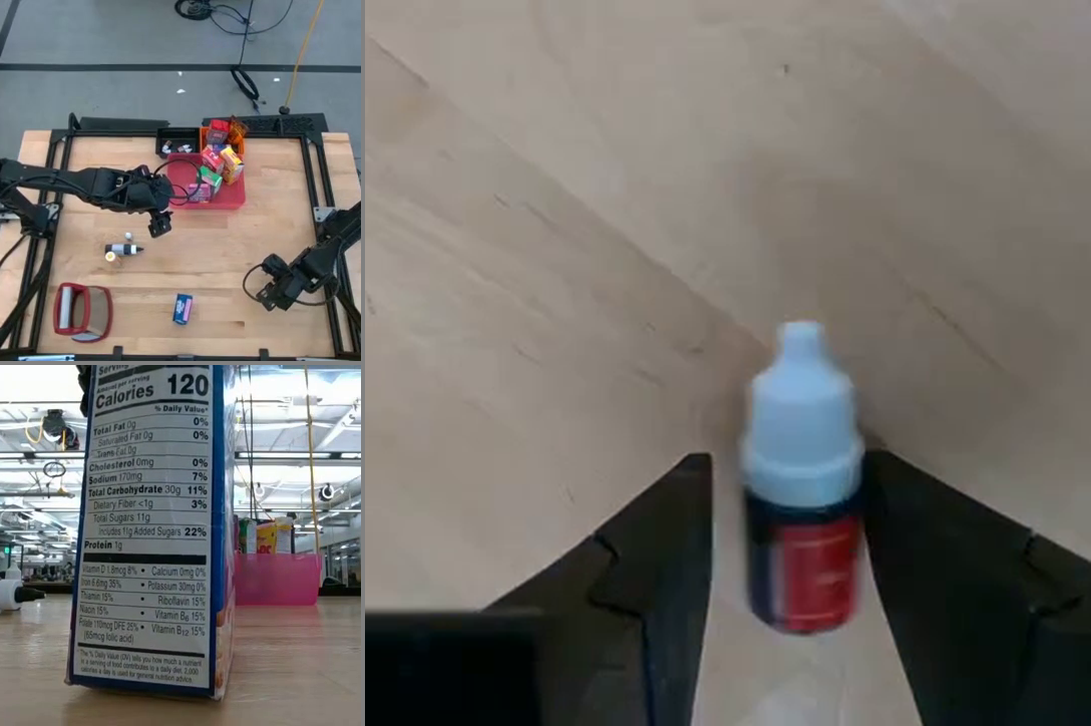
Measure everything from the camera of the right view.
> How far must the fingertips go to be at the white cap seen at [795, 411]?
approximately 0.022 m
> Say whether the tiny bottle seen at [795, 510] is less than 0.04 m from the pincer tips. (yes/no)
yes
